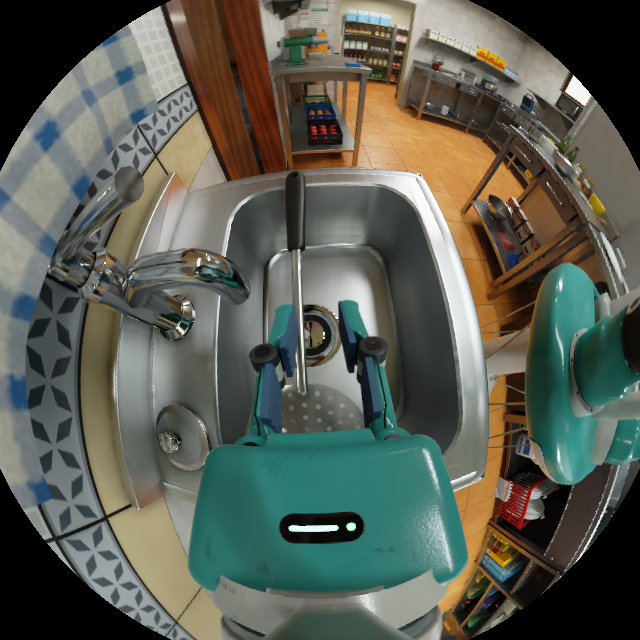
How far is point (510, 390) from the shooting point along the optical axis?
3.037 feet

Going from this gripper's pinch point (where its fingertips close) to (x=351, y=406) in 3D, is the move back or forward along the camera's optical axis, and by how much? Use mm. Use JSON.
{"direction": "forward", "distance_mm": 23}

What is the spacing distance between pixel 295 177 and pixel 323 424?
26.4cm

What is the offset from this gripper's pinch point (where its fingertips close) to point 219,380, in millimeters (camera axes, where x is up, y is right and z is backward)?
(-49, -91, -38)

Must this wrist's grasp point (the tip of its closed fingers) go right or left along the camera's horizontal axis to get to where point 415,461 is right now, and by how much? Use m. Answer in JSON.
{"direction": "right", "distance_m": 0.026}

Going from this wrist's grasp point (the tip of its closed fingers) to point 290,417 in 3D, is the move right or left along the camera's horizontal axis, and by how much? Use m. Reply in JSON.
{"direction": "left", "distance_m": 0.024}

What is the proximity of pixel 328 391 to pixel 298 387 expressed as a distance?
2.4 cm

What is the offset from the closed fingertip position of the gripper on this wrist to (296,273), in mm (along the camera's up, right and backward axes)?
(48, -20, -50)

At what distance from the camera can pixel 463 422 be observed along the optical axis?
0.496 feet

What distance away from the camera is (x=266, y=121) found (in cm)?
90.4

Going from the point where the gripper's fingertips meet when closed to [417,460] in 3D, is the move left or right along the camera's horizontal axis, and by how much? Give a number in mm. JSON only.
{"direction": "right", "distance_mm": 26}

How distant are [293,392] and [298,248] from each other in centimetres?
13.0

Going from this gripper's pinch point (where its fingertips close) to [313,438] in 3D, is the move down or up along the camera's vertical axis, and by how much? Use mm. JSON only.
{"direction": "down", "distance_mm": 29}

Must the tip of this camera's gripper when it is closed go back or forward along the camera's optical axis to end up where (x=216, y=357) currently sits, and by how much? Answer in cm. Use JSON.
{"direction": "forward", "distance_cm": 4.0}

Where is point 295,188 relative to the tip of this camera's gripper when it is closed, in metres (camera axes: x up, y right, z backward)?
(0.155, -0.026, -0.071)

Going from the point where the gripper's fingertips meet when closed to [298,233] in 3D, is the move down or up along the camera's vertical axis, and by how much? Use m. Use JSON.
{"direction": "up", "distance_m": 0.090}

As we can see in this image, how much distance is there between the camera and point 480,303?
1131mm

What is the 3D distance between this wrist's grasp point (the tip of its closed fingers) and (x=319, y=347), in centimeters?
16.3

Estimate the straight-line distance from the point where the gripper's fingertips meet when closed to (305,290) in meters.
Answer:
0.191

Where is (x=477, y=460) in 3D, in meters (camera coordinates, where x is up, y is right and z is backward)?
(-0.141, 0.158, -0.138)
